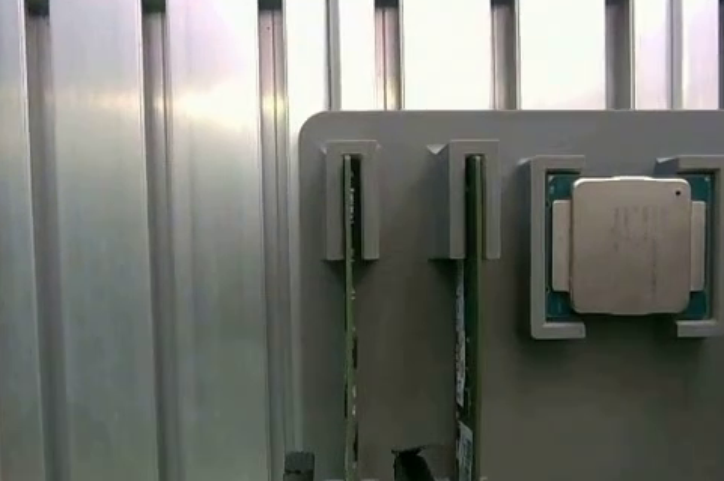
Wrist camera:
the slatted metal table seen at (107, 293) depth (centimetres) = 20
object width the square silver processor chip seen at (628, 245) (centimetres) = 4
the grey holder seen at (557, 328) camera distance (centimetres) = 19
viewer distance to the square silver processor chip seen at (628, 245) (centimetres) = 18
